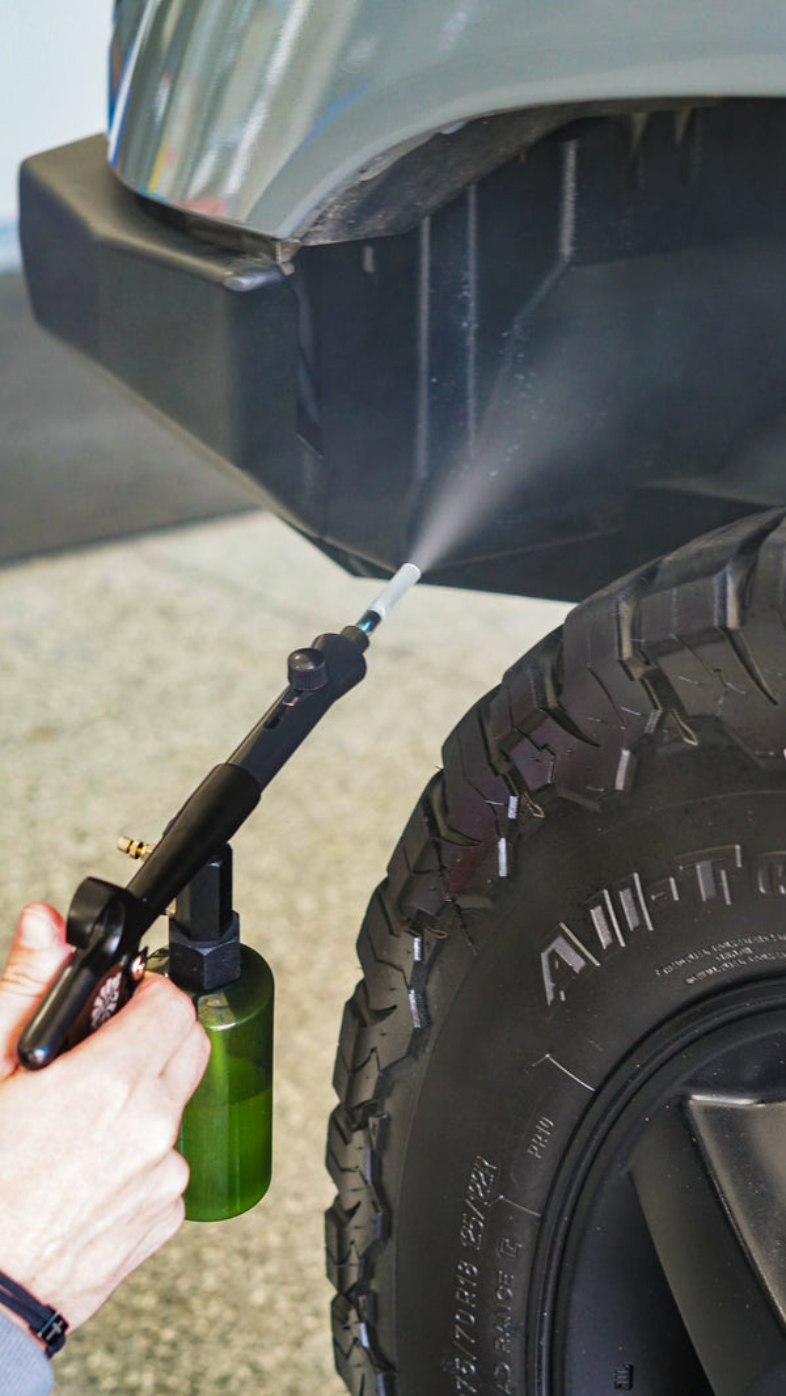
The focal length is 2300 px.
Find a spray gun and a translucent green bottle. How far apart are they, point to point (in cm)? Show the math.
Spray gun: at (207, 931), depth ≈ 114.5 cm
Translucent green bottle: at (235, 1050), depth ≈ 117.7 cm
Gap in the image plane ≈ 6.5 cm
Depth gap = 117.7 - 114.5 = 3.2 cm
Distance = √(gap in the image plane² + depth gap²) = √(6.5² + 3.2²) = 7.2 cm
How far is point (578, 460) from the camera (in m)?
1.274
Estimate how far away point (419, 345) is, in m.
1.224
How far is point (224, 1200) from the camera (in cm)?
119.6
